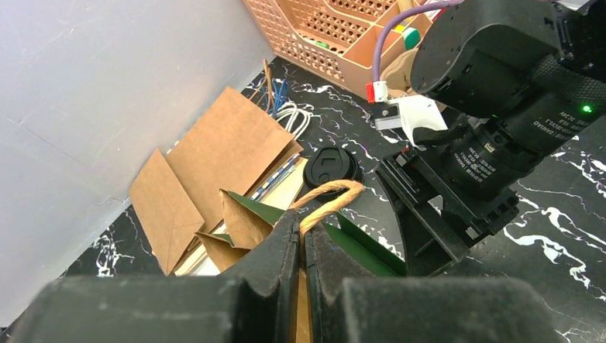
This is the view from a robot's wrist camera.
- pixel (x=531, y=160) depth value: 0.23 m
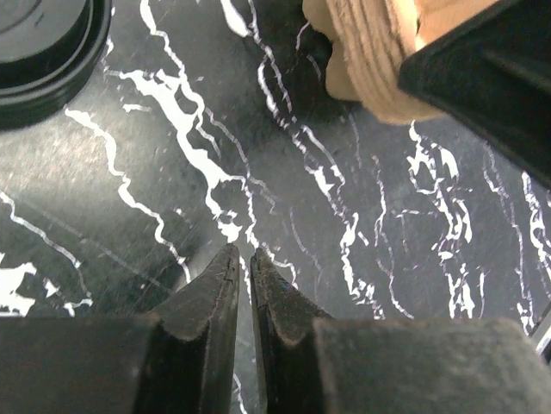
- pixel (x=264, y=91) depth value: 0.20 m
